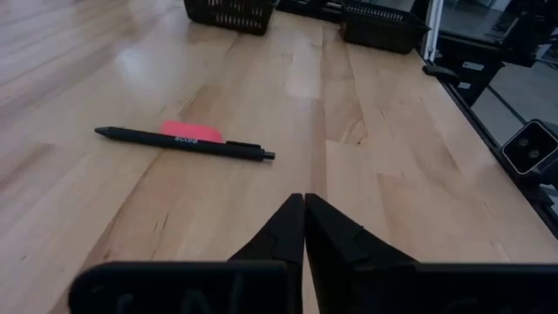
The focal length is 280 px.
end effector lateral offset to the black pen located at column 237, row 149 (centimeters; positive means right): -4.7
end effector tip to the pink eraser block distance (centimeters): 17.4
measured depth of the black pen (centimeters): 23.7
